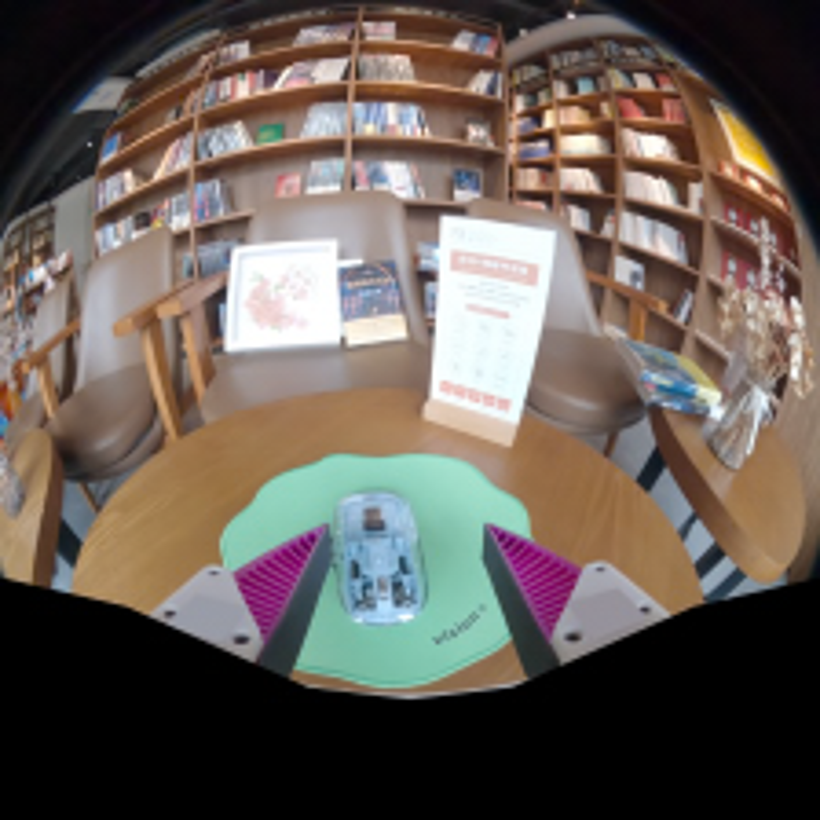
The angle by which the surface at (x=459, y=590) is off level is 0 degrees.
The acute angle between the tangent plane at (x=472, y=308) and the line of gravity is 1 degree.
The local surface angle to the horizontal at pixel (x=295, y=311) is 54 degrees.
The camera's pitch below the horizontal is 36 degrees.
